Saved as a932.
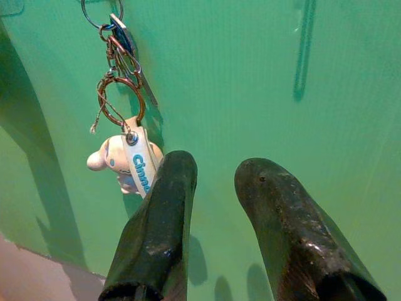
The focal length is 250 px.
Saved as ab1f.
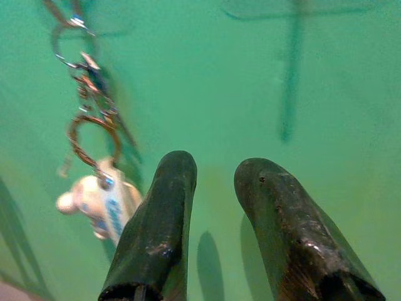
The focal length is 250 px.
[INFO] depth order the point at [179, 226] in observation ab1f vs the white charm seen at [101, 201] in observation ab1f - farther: the white charm seen at [101, 201] in observation ab1f
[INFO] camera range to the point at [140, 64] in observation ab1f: 11.3 cm
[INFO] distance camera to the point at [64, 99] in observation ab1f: 13.6 cm
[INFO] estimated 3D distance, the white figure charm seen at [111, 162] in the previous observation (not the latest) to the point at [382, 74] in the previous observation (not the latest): 14.0 cm
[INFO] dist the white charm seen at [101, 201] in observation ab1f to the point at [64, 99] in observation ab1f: 6.0 cm
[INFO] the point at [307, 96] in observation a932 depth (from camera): 11.4 cm
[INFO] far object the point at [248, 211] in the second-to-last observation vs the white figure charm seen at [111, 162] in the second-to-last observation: the white figure charm seen at [111, 162] in the second-to-last observation
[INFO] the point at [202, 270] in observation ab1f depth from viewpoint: 16.0 cm
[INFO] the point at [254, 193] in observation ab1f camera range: 9.0 cm
